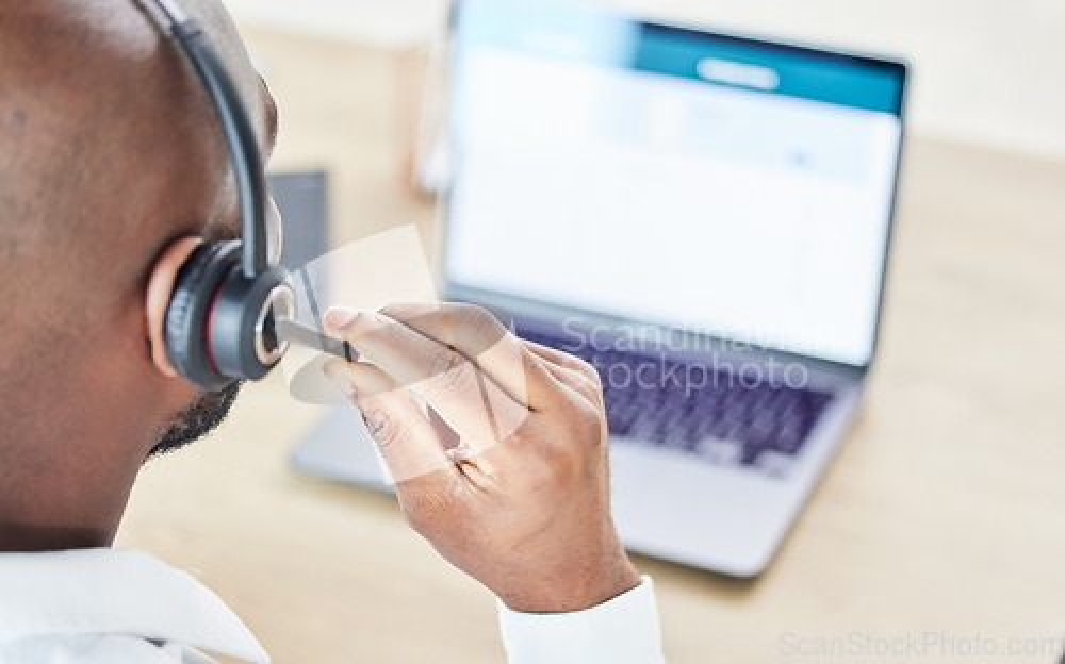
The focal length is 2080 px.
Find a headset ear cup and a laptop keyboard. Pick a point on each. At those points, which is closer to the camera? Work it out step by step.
Headset ear cup: pixel (199, 313), depth ≈ 90.7 cm
Laptop keyboard: pixel (701, 407), depth ≈ 142.4 cm
Compare the depths: 90.7 < 142.4
Closer: headset ear cup
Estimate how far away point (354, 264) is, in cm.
116.2
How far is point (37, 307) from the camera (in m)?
0.875
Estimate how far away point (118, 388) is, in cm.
92.0
